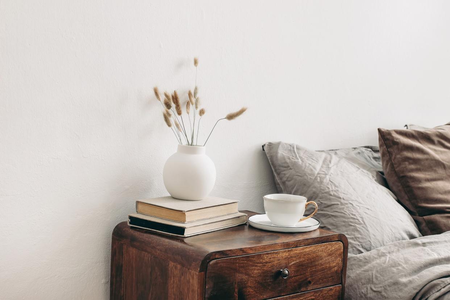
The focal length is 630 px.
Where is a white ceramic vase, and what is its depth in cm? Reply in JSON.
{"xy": [189, 173], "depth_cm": 132.9}
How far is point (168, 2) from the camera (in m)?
1.445
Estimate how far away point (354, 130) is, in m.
1.886
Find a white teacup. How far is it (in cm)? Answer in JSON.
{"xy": [286, 208], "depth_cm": 129.9}
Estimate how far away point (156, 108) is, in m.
1.441
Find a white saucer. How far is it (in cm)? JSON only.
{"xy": [271, 227], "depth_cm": 130.9}
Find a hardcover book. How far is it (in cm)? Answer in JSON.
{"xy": [186, 226], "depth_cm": 123.3}
